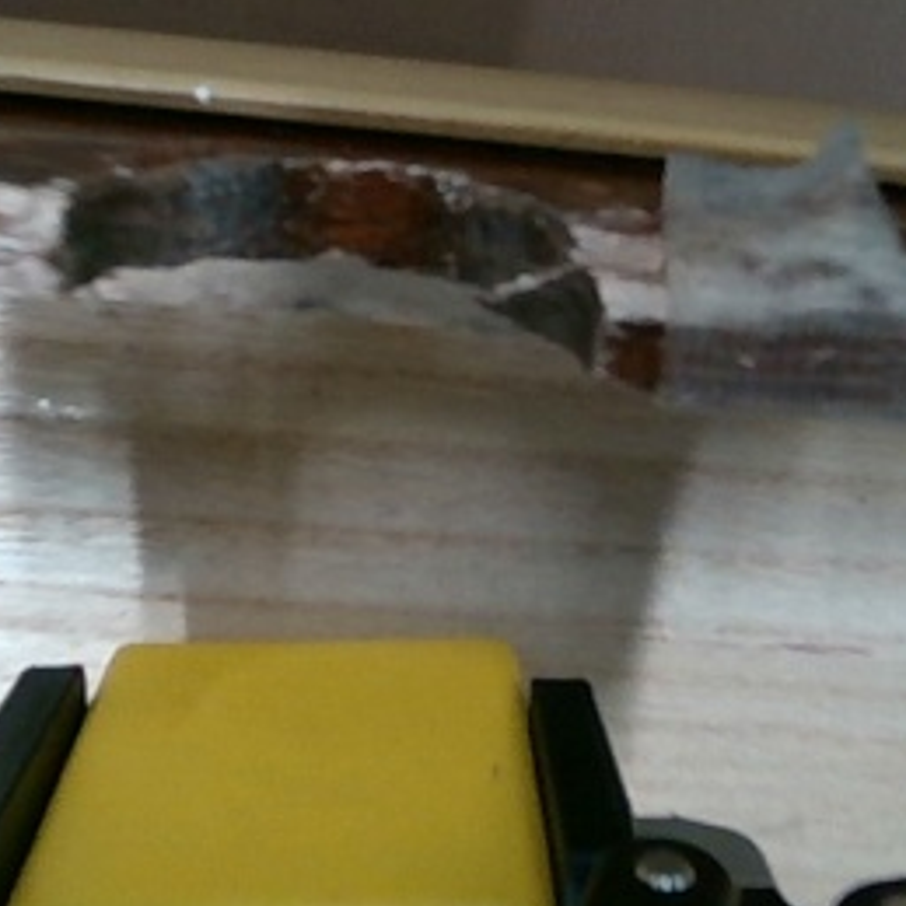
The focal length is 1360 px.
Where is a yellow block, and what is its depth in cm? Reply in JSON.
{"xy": [292, 872], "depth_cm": 11.7}
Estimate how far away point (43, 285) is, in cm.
10.1
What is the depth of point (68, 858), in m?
0.119
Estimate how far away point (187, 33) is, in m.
0.273
